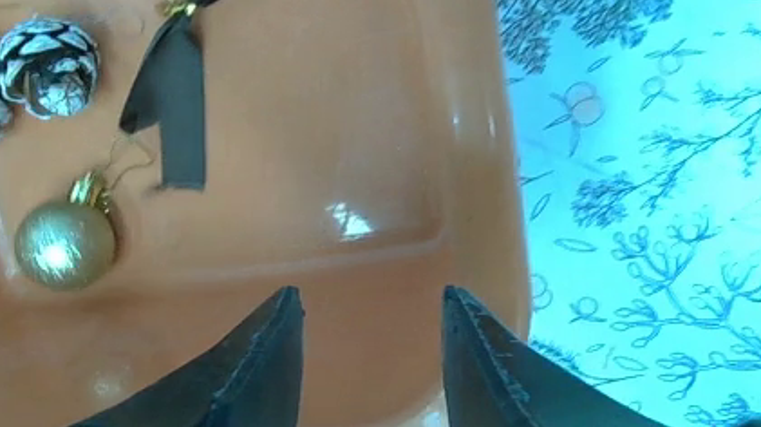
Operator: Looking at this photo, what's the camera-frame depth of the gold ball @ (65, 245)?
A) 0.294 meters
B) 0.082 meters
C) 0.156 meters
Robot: A
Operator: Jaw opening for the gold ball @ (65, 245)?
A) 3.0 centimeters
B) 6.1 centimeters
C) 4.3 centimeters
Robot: C
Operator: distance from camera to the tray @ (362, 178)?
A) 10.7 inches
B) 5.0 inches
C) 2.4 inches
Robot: A
